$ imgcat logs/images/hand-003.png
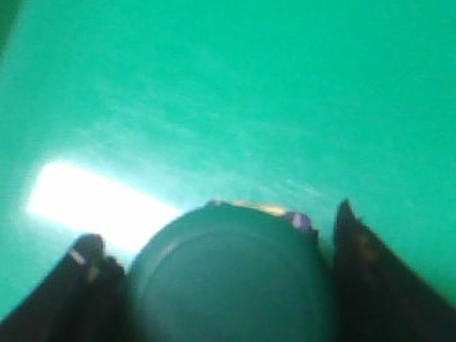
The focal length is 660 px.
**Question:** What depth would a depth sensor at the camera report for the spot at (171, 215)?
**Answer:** 207mm

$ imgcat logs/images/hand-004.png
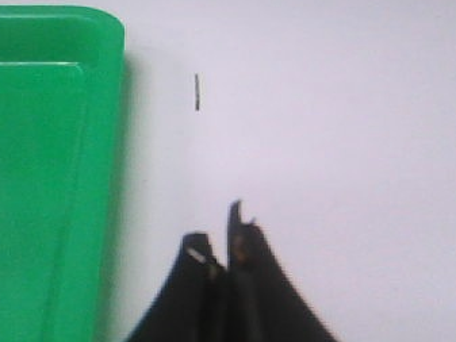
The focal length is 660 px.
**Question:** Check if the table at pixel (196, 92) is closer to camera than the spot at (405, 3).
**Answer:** yep

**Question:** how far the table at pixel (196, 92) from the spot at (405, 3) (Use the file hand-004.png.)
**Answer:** 190mm

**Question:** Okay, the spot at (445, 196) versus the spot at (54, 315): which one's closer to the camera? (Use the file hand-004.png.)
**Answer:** the spot at (54, 315)

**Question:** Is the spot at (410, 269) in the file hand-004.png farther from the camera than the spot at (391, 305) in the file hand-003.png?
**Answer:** yep

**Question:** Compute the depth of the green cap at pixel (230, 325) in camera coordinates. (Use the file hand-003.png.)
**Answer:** 101mm

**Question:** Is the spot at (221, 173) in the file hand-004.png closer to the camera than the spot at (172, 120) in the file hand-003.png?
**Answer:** nope

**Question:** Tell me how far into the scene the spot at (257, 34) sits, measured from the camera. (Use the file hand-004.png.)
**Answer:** 446mm

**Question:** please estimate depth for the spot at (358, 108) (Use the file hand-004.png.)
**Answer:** 385mm

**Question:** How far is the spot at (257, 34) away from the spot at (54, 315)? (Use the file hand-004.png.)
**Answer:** 261mm

